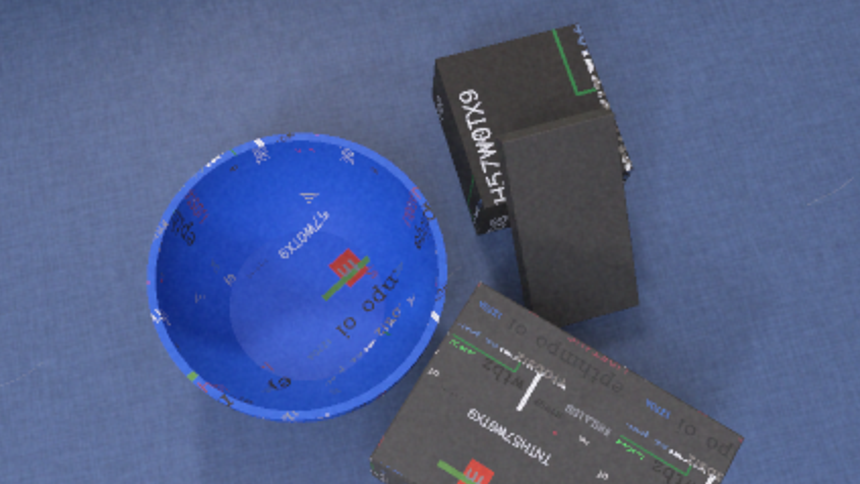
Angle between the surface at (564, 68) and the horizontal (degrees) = 0°
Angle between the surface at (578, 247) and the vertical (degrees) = 52°
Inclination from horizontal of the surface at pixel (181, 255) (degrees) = 73°
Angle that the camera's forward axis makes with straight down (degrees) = 19°
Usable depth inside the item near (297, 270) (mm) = 50 mm
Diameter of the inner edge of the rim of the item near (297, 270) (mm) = 112 mm
